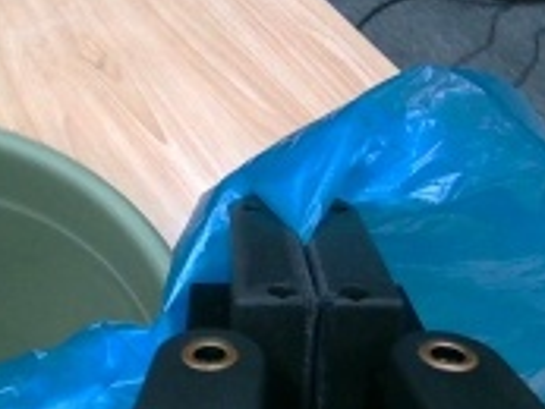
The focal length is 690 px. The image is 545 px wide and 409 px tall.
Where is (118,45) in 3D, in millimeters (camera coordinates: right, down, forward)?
(-122, -126, 536)

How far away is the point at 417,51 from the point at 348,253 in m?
1.452

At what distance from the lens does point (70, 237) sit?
234mm

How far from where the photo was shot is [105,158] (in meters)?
0.468

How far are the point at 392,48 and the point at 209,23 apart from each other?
983 millimetres

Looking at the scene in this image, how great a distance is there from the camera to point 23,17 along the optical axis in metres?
0.545

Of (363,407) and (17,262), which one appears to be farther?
(17,262)

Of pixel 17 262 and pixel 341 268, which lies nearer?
pixel 341 268

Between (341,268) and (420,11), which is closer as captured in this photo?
(341,268)

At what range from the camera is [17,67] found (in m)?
0.512

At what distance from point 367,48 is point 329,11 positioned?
0.052 metres

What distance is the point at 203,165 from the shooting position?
474 millimetres

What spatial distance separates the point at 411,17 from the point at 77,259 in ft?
4.673

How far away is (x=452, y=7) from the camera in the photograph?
157.6 centimetres

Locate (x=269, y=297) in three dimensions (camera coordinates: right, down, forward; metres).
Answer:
(0.000, 0.011, 0.080)

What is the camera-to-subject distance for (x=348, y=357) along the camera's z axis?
0.263 feet

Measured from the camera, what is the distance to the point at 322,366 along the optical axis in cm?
8.0
